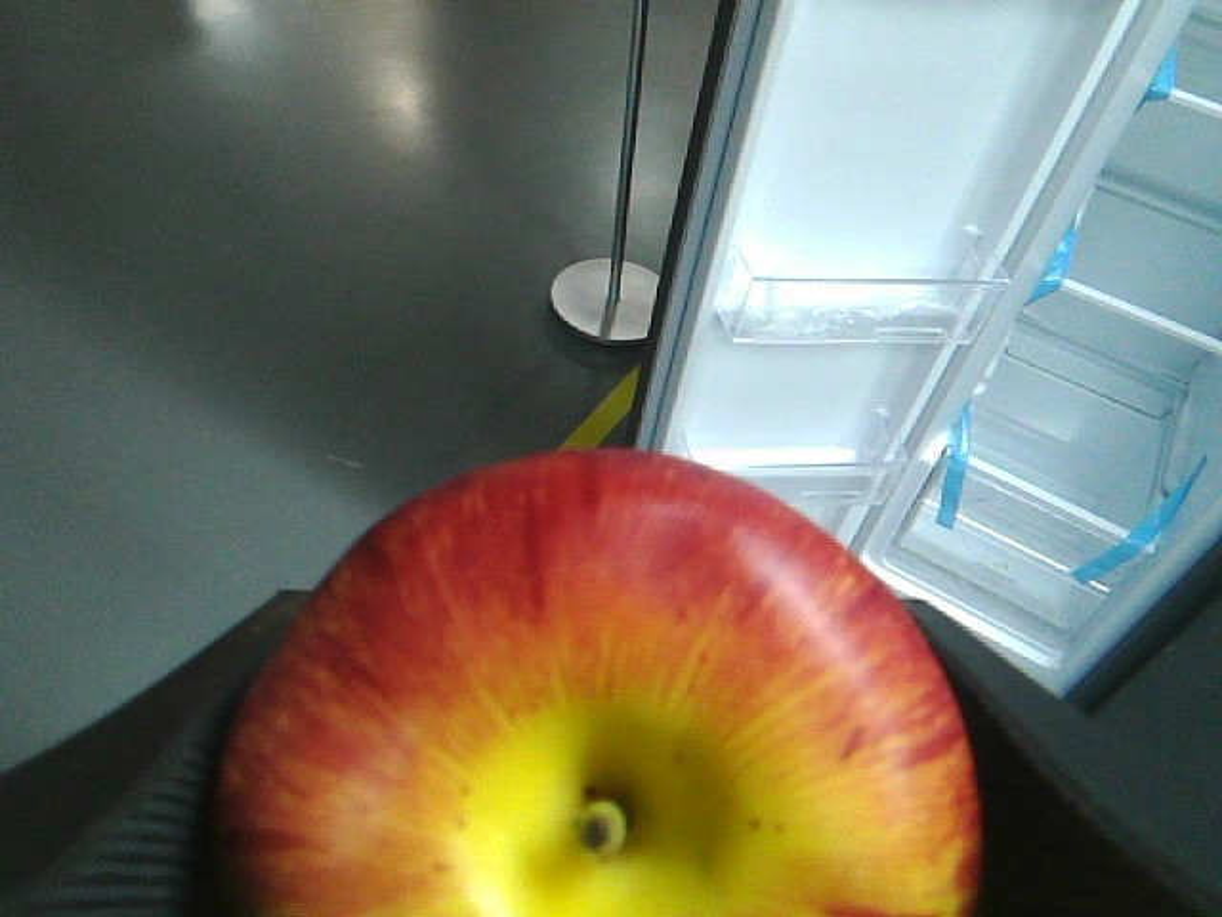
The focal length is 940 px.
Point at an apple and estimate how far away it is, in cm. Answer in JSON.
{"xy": [592, 686], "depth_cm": 8.5}
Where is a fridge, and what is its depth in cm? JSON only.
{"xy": [940, 314], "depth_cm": 101.1}
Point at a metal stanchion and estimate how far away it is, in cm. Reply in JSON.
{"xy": [600, 295], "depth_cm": 202.0}
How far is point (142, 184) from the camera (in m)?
2.171
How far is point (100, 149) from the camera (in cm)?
224.8
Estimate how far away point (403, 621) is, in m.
0.086
